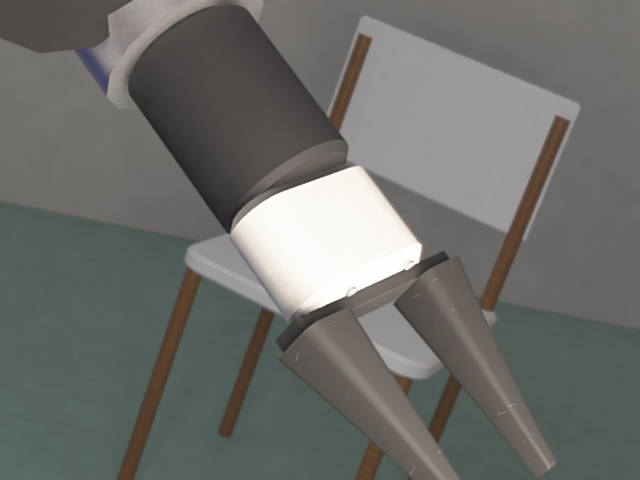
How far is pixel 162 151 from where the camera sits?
3.427m

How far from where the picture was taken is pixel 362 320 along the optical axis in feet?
6.704

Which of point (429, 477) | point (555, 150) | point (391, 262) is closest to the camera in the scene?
point (429, 477)

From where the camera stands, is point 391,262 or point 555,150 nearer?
point 391,262

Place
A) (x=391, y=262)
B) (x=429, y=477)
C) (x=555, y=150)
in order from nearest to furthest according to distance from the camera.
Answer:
(x=429, y=477), (x=391, y=262), (x=555, y=150)

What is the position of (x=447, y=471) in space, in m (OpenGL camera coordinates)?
(0.045, -0.081, -0.461)

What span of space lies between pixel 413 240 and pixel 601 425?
289.8 centimetres

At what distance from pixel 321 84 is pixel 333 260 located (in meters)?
3.048

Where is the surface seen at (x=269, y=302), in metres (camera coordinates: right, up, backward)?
(-0.078, -0.096, -2.027)

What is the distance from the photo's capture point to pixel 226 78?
49.5 cm

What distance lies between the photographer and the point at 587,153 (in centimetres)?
386.3

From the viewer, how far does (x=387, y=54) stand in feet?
7.587

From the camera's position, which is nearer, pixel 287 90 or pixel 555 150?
pixel 287 90

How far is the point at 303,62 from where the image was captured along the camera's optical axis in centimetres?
345.6

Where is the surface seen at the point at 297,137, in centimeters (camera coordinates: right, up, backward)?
(-0.8, 3.8, -48.9)

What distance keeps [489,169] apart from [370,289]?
5.916ft

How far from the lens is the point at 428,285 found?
1.660 feet

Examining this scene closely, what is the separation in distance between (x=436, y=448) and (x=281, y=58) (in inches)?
6.41

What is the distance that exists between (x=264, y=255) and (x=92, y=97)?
2.902m

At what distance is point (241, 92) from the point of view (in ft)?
1.618

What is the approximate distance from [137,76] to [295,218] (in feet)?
0.285

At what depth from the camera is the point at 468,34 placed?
3581mm
